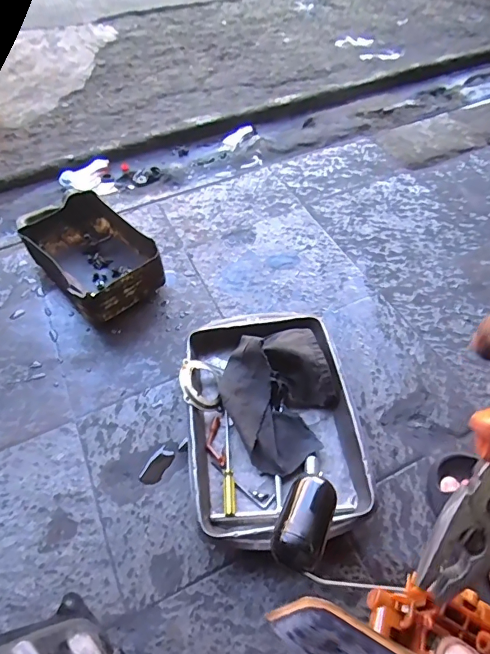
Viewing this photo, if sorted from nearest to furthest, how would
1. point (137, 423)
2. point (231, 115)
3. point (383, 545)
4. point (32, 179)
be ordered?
point (383, 545) < point (137, 423) < point (32, 179) < point (231, 115)

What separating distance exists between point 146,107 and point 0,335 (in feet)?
3.029

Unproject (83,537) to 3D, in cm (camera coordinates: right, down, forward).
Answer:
(-22.1, 28.8, 60.5)

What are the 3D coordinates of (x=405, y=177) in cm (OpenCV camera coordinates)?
(37.9, -35.3, 103.4)

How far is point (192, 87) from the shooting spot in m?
1.445

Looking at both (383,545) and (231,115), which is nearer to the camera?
(383,545)

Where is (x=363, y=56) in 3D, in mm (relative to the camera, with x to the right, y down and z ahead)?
(413, -944, 1527)

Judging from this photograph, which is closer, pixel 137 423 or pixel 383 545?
pixel 383 545

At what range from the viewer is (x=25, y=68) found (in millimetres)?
1569

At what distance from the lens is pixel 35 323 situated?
82.8 cm

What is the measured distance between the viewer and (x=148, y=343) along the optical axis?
79.4cm

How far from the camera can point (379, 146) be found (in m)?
1.125

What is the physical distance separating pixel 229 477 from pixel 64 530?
23.9 cm

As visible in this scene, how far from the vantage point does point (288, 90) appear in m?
1.411

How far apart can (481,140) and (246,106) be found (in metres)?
0.676

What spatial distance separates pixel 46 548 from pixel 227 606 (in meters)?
0.255

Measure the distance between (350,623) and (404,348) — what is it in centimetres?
63.1

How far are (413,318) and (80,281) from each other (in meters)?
0.644

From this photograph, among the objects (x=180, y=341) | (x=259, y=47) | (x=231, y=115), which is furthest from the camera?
(x=259, y=47)

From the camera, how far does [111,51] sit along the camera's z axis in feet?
5.404

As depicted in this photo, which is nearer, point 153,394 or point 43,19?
point 153,394

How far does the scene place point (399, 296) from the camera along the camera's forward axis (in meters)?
0.830

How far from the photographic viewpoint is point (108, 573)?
0.577 meters
